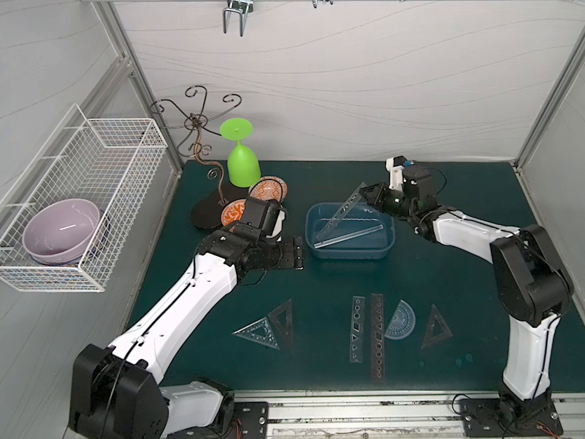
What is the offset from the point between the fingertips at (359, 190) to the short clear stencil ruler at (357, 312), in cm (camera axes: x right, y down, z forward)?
-0.9, 30.6, -5.9
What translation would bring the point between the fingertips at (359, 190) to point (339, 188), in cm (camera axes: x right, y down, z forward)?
-5.3, -0.9, 16.8
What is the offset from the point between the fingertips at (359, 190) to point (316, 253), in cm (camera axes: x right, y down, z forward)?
-11.6, 17.1, 3.2
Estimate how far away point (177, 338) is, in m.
0.465
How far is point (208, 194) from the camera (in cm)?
112.1
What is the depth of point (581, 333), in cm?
88.5
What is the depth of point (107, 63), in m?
0.899
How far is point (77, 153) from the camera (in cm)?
73.9
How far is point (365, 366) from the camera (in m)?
0.824
